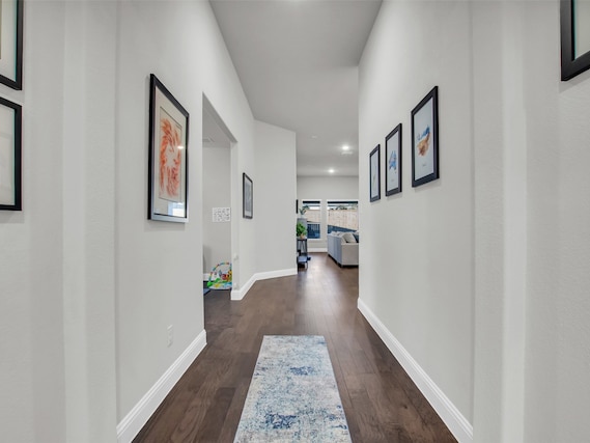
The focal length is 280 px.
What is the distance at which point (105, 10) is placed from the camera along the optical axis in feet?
3.82

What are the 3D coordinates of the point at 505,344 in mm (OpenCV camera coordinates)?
(772, 452, 998)

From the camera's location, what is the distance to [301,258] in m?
6.88

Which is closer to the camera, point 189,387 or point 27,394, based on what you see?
point 27,394

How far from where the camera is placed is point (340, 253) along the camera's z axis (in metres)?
6.96

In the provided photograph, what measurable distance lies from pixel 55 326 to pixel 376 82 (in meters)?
2.88

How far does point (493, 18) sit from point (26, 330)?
80.3 inches

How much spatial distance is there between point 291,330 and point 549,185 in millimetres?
2307

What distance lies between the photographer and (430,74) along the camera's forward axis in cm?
160

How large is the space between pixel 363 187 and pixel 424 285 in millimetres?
1669

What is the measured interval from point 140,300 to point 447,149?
1.78m

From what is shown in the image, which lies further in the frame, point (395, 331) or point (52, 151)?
point (395, 331)

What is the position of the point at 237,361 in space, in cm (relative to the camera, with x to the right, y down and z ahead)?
(-43, 105, 208)

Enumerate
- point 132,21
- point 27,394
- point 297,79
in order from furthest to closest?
point 297,79 → point 132,21 → point 27,394

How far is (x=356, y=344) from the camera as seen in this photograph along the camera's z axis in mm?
2332

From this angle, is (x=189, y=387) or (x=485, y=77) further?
(x=189, y=387)

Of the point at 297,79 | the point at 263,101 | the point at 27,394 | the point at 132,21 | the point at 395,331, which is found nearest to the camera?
the point at 27,394

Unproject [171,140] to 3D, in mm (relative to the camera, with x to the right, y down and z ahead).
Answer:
(-782, -513, 1768)

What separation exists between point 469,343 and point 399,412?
59 centimetres

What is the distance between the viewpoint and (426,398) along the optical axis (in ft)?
5.20

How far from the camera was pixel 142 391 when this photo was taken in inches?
56.8

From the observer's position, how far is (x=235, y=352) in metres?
2.23

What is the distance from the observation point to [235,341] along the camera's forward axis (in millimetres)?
2435
